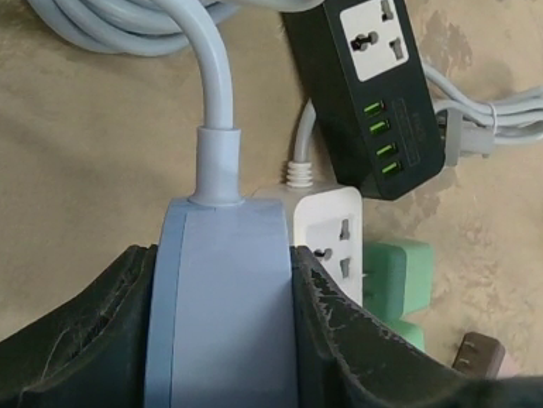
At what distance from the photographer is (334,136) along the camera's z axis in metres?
0.300

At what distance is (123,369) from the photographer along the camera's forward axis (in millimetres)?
101

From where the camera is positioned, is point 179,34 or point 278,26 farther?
point 278,26

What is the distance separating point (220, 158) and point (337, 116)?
0.525 ft

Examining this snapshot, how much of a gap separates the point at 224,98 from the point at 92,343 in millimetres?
69

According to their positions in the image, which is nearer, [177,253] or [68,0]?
[177,253]

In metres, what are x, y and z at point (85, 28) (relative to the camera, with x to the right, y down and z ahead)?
(-0.066, -0.061, 0.207)

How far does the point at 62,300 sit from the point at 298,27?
0.161 meters

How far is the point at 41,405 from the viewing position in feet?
0.207

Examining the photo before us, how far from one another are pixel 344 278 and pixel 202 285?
197mm

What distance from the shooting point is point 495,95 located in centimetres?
45.1

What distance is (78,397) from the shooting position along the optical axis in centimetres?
7.6

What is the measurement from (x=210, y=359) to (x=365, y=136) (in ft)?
0.637

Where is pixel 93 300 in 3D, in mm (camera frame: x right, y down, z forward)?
(-30, 16, 104)

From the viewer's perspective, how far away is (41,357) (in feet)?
0.263

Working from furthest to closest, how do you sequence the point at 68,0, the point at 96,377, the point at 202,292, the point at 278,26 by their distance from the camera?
the point at 278,26 > the point at 68,0 > the point at 202,292 > the point at 96,377

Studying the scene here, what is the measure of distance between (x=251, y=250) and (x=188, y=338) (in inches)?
0.94

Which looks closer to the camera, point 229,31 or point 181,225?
point 181,225

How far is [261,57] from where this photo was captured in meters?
0.290

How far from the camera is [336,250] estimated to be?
0.299m

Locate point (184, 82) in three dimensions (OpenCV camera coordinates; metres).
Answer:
(-0.039, -0.053, 0.262)

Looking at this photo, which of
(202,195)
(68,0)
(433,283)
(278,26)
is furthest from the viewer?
(433,283)

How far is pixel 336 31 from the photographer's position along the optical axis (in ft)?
0.884
